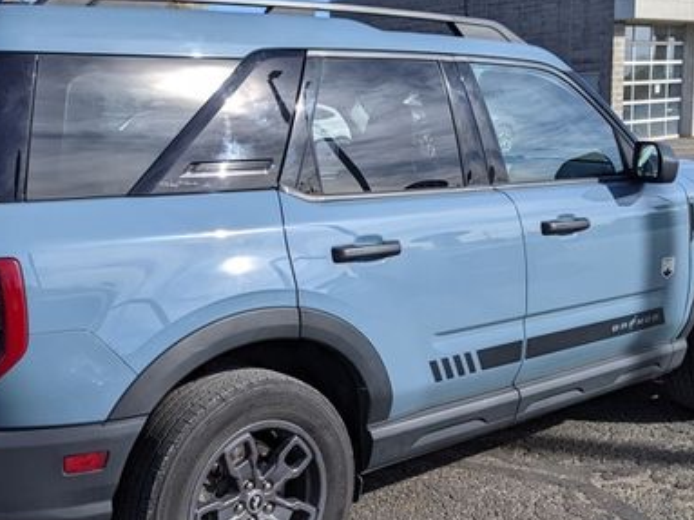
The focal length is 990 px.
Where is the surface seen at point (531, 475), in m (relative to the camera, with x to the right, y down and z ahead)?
(0.83, 0.97, 4.45)

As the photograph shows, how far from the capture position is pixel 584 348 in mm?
4252

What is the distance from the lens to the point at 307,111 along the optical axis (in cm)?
344

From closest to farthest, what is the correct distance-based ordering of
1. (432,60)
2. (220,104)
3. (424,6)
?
1. (220,104)
2. (432,60)
3. (424,6)

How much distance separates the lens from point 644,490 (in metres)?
4.30

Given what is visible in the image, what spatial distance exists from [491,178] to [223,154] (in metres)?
1.24

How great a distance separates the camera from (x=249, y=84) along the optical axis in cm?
329

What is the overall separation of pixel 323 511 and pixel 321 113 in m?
1.39

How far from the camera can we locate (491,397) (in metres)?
3.92

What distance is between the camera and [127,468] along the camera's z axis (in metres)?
2.98

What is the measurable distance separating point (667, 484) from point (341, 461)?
1764 mm

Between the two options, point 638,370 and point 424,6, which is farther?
point 424,6

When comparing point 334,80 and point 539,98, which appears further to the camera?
point 539,98

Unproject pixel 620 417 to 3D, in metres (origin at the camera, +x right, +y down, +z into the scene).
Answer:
(1.45, 0.83, 5.24)

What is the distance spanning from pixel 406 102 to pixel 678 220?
1.65 m

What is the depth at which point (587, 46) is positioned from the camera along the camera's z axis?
29644 mm

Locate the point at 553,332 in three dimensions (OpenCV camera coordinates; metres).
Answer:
(0.85, 0.30, 4.08)

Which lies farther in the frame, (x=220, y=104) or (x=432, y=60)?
(x=432, y=60)

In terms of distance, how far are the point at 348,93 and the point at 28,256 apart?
4.56ft

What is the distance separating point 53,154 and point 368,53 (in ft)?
4.29

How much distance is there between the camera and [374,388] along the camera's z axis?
3462mm

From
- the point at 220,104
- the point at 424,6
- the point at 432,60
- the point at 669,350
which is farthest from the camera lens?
the point at 424,6

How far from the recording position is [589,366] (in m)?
4.31
